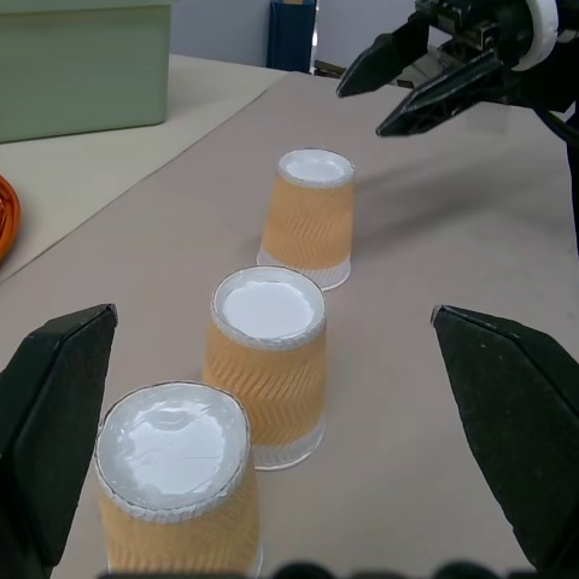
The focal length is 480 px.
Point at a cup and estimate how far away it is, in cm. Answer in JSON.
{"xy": [264, 355], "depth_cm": 20.0}
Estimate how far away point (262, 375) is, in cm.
20.6
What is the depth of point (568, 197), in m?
0.454
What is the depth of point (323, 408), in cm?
24.4
